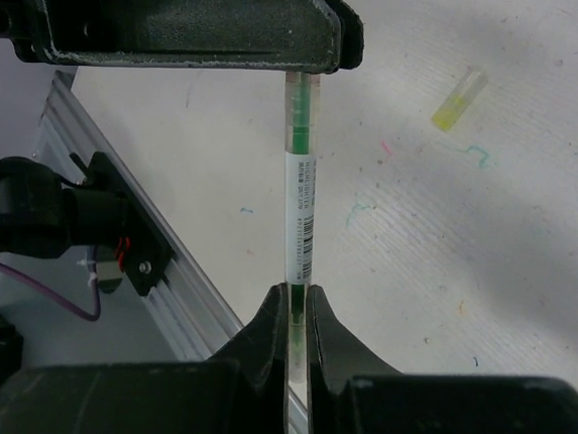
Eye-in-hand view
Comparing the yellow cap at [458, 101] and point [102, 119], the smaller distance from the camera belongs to the yellow cap at [458, 101].
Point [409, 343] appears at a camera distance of 26.0 cm.
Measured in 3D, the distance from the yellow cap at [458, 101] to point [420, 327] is 14.6 cm.
